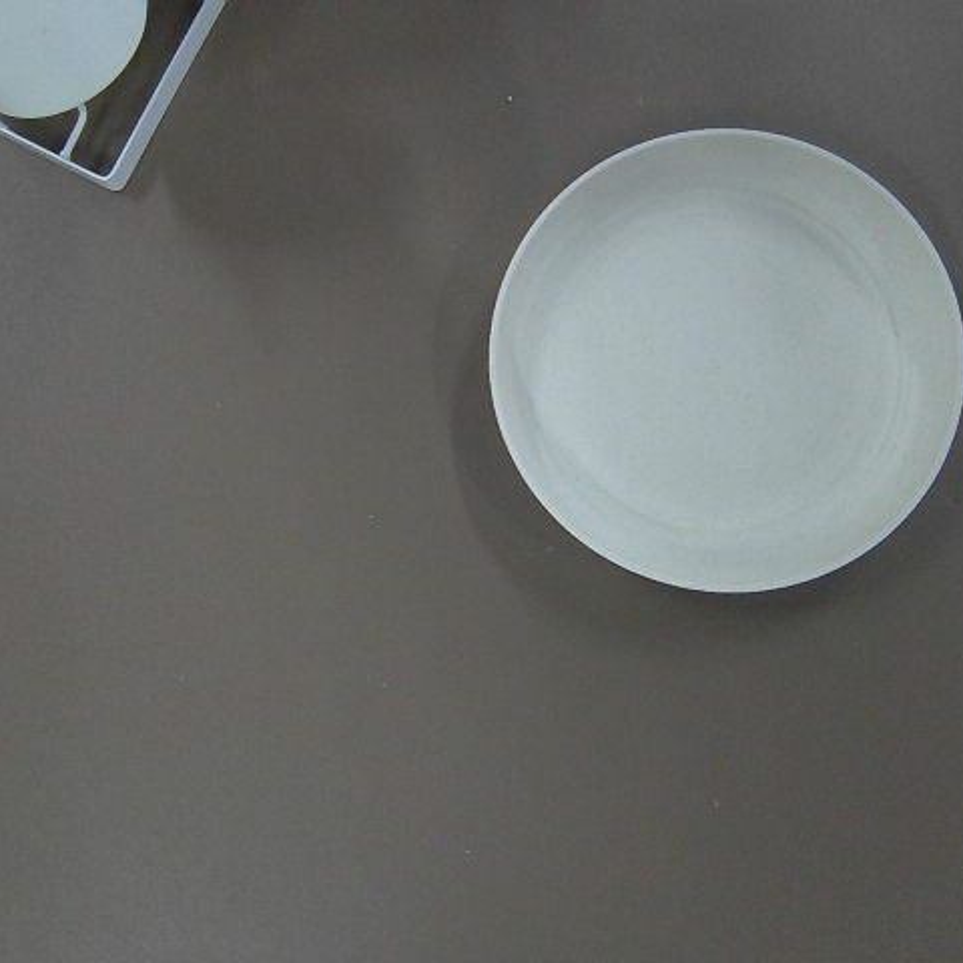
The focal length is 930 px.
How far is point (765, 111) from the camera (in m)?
0.43
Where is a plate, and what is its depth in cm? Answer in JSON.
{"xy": [725, 360], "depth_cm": 41.9}
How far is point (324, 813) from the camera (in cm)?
41.7
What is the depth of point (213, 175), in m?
0.44
